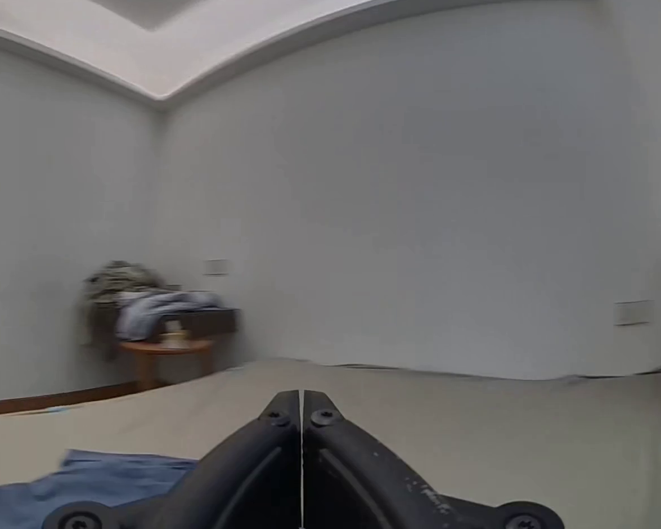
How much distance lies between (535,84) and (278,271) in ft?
5.325

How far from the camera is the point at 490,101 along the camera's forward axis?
124.1 cm

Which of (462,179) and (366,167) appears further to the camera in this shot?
(366,167)

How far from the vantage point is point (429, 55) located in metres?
1.368

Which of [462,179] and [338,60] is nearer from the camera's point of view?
[462,179]

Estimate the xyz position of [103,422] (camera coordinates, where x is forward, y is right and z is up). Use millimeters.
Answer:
(678, -629, -455)

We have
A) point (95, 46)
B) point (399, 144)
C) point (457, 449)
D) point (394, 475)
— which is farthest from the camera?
point (95, 46)

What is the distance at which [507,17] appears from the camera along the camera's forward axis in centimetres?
117.4

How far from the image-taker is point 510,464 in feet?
1.810

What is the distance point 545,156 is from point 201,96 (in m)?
2.305

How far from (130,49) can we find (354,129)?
1.909 metres

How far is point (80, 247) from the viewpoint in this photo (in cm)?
172.4

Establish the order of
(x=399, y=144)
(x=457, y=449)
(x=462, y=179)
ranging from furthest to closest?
(x=399, y=144)
(x=462, y=179)
(x=457, y=449)

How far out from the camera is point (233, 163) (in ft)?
6.222

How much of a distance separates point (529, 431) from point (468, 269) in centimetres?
73.1

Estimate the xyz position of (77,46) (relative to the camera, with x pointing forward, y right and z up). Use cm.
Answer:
(144.1, -179.5, 157.3)

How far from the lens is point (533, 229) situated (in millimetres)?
1160

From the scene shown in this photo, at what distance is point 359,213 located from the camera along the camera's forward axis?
1.517 meters

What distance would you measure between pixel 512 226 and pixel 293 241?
3.518ft

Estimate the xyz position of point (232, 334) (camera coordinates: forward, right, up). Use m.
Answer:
(1.841, -0.587, -0.423)

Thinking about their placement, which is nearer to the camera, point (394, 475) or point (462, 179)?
point (394, 475)

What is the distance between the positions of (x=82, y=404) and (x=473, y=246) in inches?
62.35

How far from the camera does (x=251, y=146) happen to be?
72.50 inches
